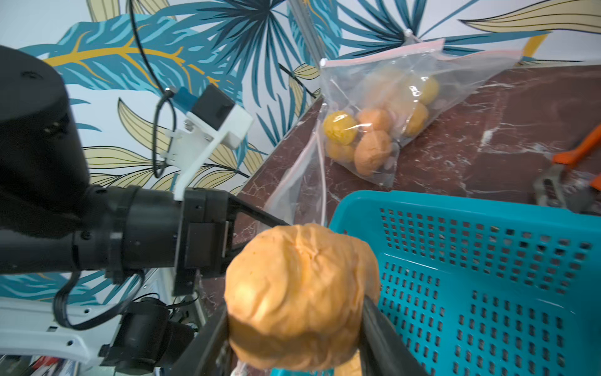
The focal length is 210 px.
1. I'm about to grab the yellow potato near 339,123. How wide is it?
67 millimetres.
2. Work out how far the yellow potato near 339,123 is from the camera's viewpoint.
390 millimetres.
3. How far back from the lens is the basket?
236 millimetres.
